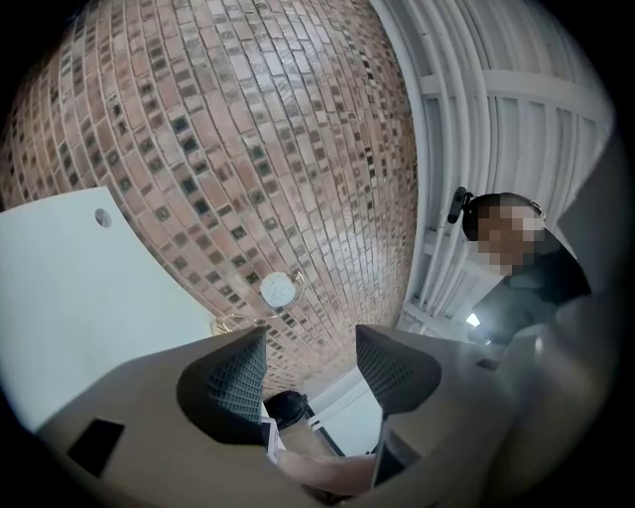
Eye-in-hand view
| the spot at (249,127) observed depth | 37 cm. |
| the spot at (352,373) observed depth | 219 cm. |
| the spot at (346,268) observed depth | 91 cm. |
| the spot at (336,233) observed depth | 75 cm. |
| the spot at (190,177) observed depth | 34 cm. |
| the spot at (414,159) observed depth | 90 cm. |
